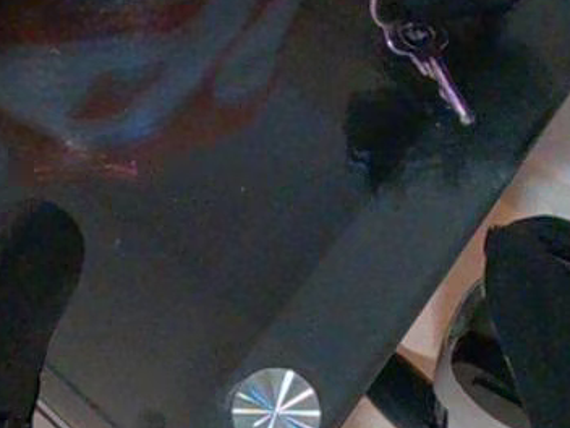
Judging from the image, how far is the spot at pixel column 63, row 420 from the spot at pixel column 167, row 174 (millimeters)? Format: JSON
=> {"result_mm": 95}
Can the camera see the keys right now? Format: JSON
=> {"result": true}
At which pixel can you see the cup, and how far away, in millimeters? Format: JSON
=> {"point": null, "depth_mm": null}
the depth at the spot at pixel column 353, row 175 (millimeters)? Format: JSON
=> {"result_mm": 254}
